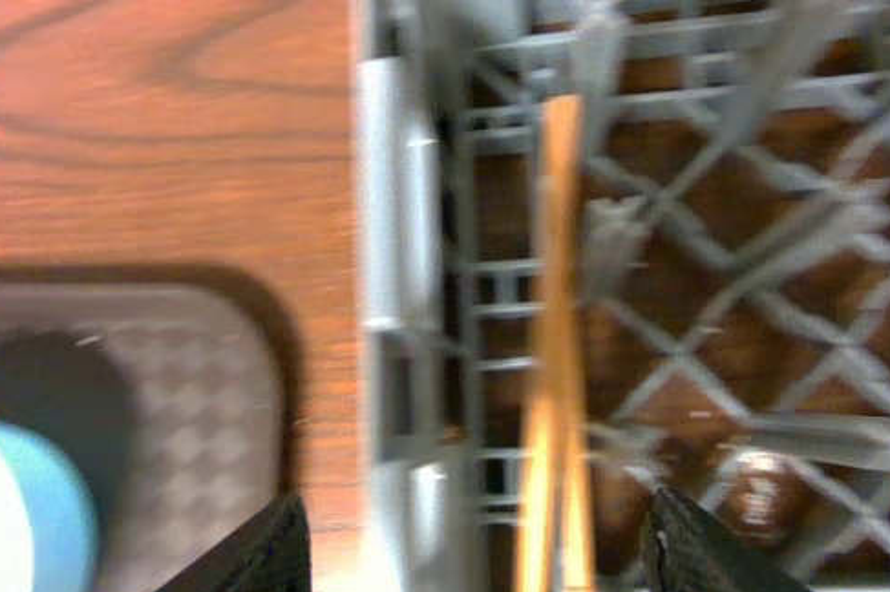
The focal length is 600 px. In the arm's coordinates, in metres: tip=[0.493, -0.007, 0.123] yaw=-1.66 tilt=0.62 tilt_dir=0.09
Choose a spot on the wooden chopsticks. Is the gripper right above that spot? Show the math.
Wooden chopsticks: at (556, 366)
Going straight down, the gripper lands at: (510, 484)
Gap right in the image: about 0.016 m
Gap up in the image: about 0.037 m
Image right, in the arm's axes = (cos(yaw), sin(yaw)) = (cos(-1.66), sin(-1.66)) = (-0.089, -0.996)
Image up, in the arm's axes = (-sin(yaw), cos(yaw)) = (0.996, -0.089)
Move = gap right * image right + gap up * image up = 0.016 * (-0.089, -0.996) + 0.037 * (0.996, -0.089) = (0.035, -0.019) m
Goal = tip + move = (0.493, -0.007) + (0.035, -0.019) = (0.528, -0.026) m
Distance to move = sqrt(0.035^2 + (-0.019)^2) = 0.040 m
Lined up (within 0.02 m)? 0.040 >= 0.02, so no
